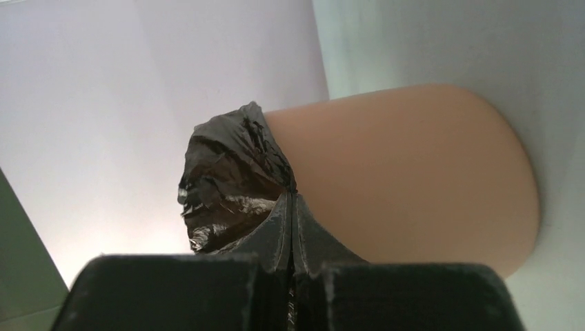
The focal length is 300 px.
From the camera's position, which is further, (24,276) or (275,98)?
(24,276)

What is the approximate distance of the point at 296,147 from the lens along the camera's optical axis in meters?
0.195

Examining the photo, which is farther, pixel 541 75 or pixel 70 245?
pixel 70 245

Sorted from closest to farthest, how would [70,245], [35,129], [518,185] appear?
[518,185], [35,129], [70,245]

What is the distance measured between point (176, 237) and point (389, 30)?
84.9 cm

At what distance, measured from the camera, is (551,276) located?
0.229 metres

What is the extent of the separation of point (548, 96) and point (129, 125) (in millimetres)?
894

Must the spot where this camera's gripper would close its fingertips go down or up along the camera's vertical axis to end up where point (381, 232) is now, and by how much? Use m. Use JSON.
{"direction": "down", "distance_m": 0.026}

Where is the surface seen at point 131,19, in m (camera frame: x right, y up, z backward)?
(-0.418, 0.373, -0.752)

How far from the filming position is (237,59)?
2.671 ft

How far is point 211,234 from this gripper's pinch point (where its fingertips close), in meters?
0.057

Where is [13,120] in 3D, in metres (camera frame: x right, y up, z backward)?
(-0.747, 0.120, -0.781)

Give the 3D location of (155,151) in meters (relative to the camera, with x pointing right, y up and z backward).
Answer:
(-0.403, 0.041, -0.856)

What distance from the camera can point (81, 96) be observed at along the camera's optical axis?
78.7 centimetres

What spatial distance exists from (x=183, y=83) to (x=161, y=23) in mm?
158

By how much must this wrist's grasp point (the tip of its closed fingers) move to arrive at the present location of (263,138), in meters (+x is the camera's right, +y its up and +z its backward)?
(-0.018, 0.034, -0.038)

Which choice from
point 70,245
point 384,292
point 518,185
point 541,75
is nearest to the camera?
point 384,292

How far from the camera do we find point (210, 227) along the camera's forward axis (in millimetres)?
173

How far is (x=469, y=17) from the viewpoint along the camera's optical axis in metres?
0.247

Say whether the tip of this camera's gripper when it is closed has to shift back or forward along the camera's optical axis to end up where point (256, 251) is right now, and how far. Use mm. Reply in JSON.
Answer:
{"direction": "back", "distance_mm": 71}

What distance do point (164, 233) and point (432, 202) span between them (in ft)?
2.982

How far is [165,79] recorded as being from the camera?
0.804 meters

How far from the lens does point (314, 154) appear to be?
19.4 cm

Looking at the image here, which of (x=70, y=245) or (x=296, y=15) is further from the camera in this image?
(x=70, y=245)

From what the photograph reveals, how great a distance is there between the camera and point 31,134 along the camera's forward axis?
2.613ft

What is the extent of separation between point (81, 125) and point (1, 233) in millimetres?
444
